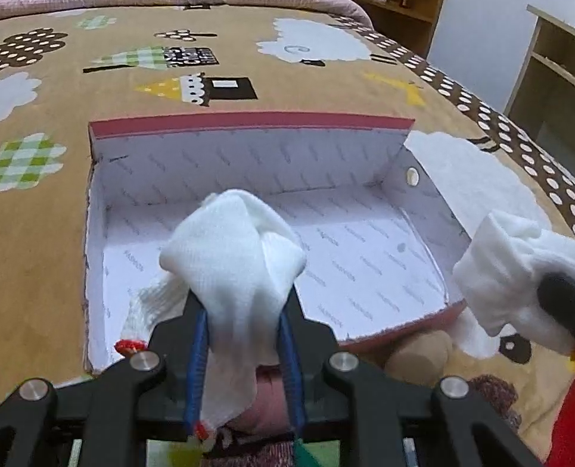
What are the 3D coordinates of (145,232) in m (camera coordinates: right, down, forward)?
(-0.113, 0.001, 0.278)

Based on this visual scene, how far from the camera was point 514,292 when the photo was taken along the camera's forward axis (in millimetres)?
141

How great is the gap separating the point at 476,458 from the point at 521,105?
1507mm

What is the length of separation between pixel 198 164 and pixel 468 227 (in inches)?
11.39

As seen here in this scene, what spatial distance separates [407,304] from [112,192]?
0.849 feet

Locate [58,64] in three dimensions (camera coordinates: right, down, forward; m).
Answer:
(-0.400, -0.296, 0.499)

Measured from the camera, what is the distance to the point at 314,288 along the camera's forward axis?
278mm

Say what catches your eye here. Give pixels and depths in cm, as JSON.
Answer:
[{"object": "white sock", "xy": [236, 256], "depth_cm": 10.5}, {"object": "open red box", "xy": [254, 131], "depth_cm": 27.1}, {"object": "brown patterned blanket", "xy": [15, 101], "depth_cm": 40.2}]

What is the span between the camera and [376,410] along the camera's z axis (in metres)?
0.068

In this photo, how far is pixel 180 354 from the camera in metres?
0.083

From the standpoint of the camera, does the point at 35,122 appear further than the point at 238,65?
No

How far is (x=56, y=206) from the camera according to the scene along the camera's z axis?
11.07 inches

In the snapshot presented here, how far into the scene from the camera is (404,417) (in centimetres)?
7.0

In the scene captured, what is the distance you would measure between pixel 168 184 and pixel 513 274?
0.256m

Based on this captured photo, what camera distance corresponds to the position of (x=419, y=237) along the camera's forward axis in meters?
0.332

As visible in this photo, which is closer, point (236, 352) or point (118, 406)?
point (118, 406)

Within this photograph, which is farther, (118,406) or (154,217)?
(154,217)

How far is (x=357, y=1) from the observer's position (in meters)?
1.922
